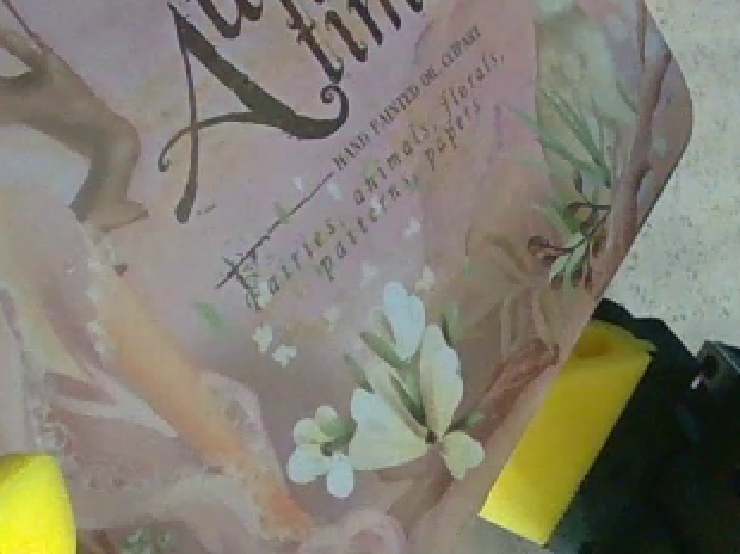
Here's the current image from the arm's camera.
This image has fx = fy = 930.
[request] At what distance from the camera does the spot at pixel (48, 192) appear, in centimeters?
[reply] It's about 11.3 centimeters away.
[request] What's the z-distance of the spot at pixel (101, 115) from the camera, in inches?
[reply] Close to 4.7 inches.
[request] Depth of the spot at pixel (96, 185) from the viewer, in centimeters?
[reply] That's 11.7 centimeters.
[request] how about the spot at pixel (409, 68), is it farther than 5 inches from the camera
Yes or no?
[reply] Yes.
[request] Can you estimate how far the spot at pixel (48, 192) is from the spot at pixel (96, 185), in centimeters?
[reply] I'd say 0.6 centimeters.
